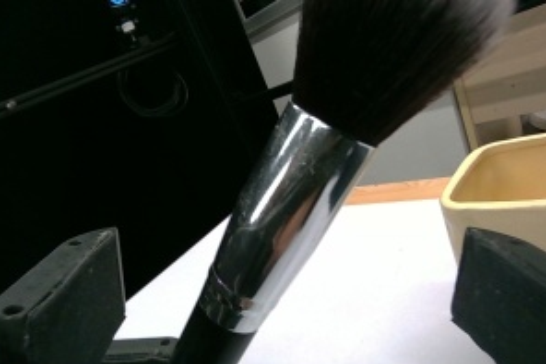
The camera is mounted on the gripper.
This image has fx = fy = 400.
Q1. From the chrome ferrule at <308, 170> to the brush at <384, 50>: what is the 3D move in camera-relative left/right, up/down and forward/back? (in centimeters) Use signs: + is left and down and forward. Answer in JSON.
A1. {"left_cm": -1.1, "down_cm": -1.8, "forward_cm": -1.3}

Q2. Which direction, right or left, gets the brush at <384, 50> over to the pale yellow cup at <545, 189>? Answer in JSON.
A2. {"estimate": "right"}

Q3. If the robot picked up the pale yellow cup at <545, 189> and set it down at the brush at <384, 50>, would the object move farther from the camera or closer to the camera? Answer in JSON.
A3. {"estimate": "closer"}

Q4. Is the chrome ferrule at <308, 170> narrow enough for fingers limited to a 3 centimetres opening? Answer in JSON.
A4. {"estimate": true}

